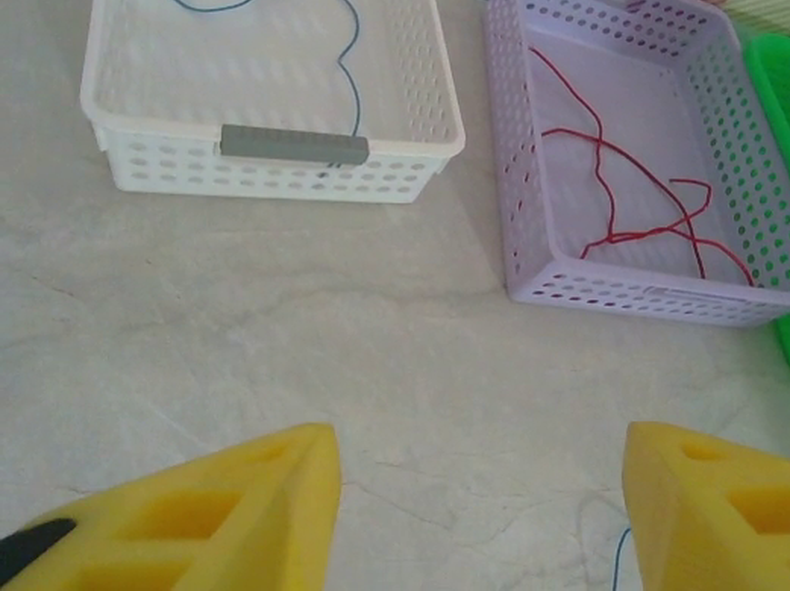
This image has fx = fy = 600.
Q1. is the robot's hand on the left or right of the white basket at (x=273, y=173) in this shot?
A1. right

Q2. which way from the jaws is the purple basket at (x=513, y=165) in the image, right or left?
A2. right

